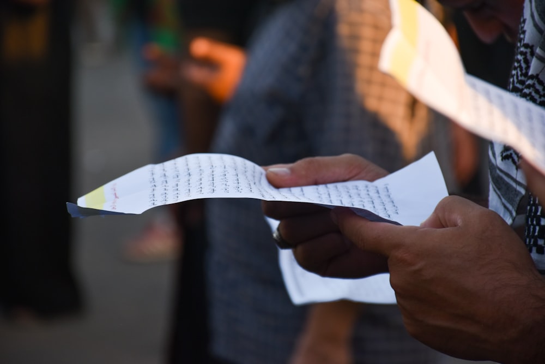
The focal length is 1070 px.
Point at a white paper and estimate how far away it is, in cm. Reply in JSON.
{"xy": [253, 183], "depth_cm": 77.5}
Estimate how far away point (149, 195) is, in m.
0.745
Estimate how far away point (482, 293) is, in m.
0.690
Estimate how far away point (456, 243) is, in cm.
69.5
